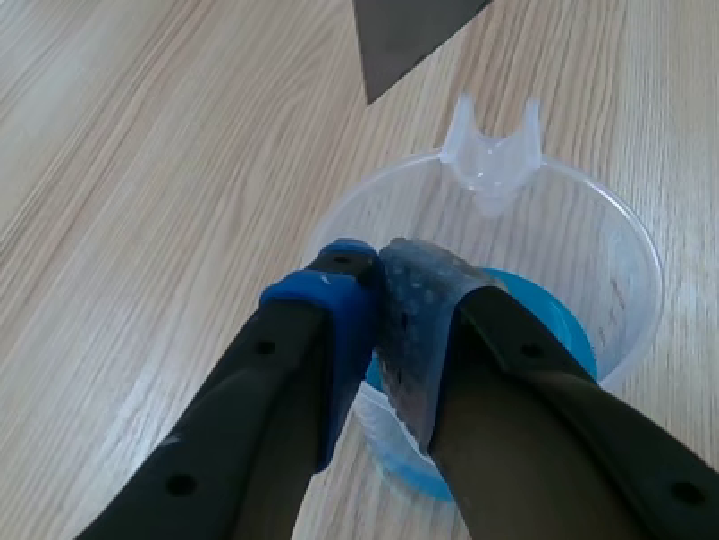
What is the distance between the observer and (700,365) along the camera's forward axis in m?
0.262

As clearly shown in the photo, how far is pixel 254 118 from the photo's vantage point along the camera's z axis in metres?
0.373

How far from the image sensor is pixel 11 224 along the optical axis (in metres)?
0.344

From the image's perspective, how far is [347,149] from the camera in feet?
1.154

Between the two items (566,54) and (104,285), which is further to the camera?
(566,54)

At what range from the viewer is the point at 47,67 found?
1.402 ft

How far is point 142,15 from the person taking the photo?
451 mm

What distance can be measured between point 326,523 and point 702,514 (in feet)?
0.615

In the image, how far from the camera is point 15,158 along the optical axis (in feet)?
1.234

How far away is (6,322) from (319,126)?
0.588 feet

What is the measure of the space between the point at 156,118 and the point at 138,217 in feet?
0.240

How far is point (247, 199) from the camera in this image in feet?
1.107

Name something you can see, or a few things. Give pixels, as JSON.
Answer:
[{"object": "beaker", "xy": [626, 258]}]

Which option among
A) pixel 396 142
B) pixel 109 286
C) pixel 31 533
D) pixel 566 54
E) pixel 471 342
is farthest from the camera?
pixel 566 54

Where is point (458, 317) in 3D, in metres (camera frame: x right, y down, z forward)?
(0.014, 0.007, 0.105)

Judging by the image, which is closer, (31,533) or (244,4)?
(31,533)

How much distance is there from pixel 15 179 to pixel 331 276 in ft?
1.030

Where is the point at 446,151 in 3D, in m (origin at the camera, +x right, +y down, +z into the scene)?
(0.026, -0.036, 0.216)
